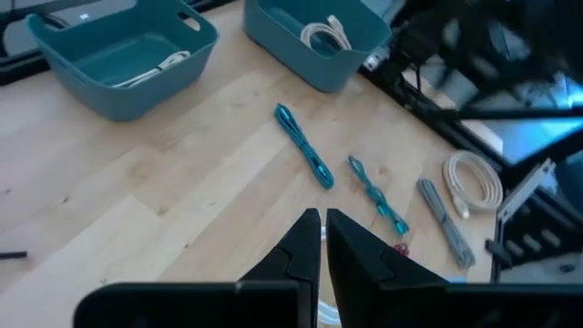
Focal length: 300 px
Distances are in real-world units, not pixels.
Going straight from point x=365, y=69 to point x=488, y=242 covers 17.2 in.
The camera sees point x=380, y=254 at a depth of 2.7 in.
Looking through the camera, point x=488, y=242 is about 21.4 in away.
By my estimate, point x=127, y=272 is 12.1 in from the camera.
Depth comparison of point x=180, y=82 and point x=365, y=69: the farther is point x=365, y=69.
